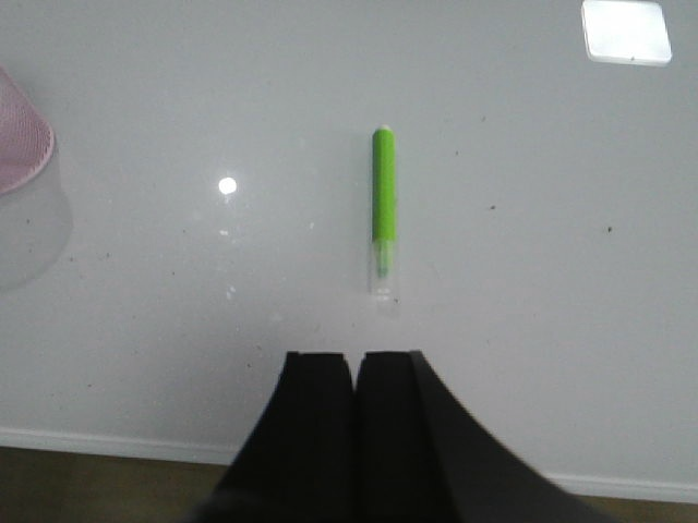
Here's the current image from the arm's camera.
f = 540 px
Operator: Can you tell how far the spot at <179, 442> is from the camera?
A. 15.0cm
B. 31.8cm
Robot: B
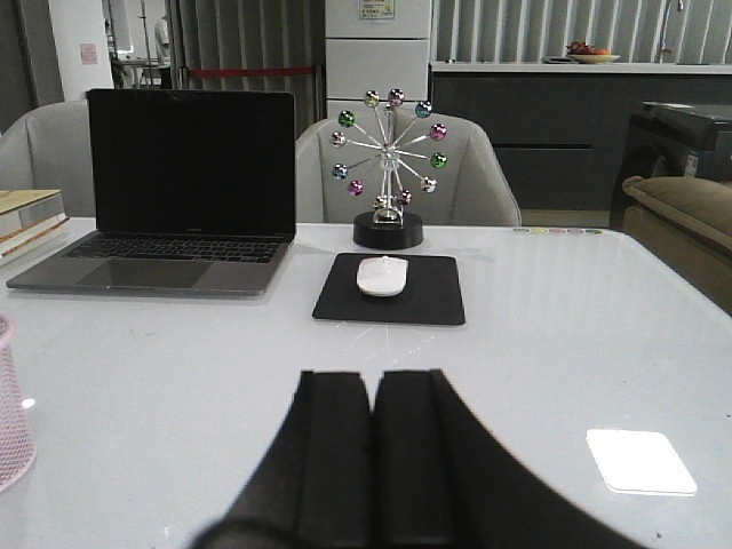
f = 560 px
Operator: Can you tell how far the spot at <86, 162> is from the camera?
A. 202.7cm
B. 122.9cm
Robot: B
